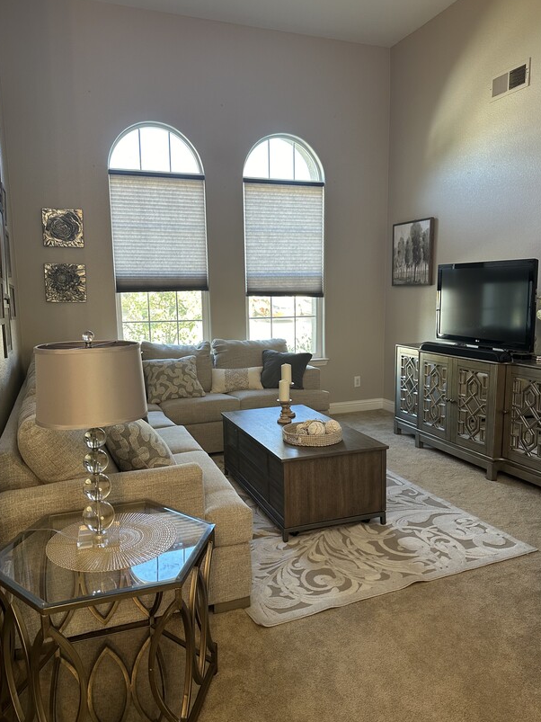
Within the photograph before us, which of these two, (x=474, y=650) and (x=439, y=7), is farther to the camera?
(x=439, y=7)

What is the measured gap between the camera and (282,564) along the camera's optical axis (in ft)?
8.88

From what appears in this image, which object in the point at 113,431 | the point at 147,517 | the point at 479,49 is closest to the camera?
the point at 147,517

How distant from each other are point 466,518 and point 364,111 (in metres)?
4.37

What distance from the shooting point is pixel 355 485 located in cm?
304

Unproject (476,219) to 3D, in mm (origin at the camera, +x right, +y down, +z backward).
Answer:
(1776, -1215, -4648)

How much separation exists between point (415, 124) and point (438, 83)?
0.43 m

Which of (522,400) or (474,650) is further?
(522,400)

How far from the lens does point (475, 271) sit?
4.32m

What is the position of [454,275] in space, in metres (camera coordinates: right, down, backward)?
(1.56, -0.73, -4.58)

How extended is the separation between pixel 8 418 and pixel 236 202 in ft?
10.7

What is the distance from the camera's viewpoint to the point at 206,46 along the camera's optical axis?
5.05 metres

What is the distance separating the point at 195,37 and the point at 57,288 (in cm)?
265

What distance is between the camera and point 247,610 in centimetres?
232

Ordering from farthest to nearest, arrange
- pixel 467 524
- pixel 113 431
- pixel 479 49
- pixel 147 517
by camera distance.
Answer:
1. pixel 479 49
2. pixel 467 524
3. pixel 113 431
4. pixel 147 517

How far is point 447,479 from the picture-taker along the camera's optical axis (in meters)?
3.92

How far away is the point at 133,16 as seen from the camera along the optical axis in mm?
4789

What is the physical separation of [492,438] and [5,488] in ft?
10.4

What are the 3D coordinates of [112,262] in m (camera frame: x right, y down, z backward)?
(-1.46, -0.91, -4.97)

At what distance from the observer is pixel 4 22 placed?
4438 millimetres

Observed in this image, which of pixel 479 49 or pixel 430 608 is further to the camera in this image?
pixel 479 49

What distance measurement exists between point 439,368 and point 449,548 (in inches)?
72.4

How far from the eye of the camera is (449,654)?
2041 mm
